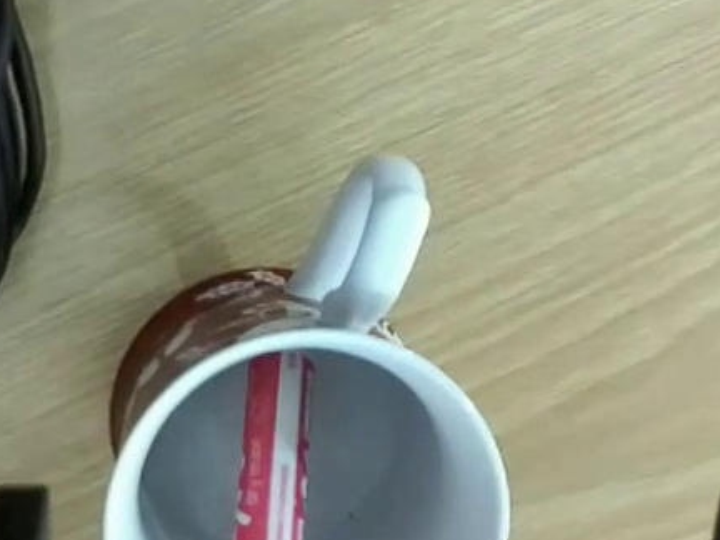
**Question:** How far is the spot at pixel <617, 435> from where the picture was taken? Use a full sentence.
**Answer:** The spot at pixel <617, 435> lies at roughly 381 millimetres from the camera.

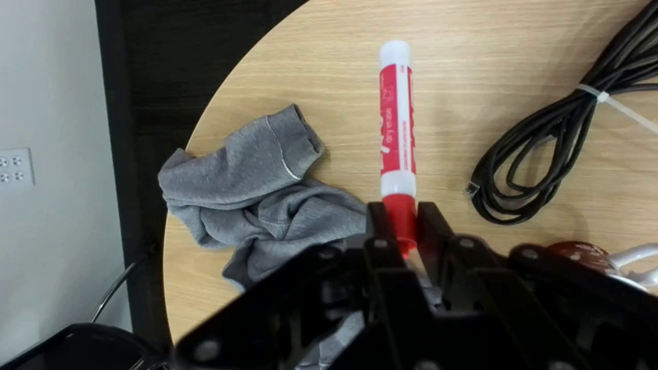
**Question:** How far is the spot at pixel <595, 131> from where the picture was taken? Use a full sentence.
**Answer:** The spot at pixel <595, 131> lies at roughly 373 millimetres from the camera.

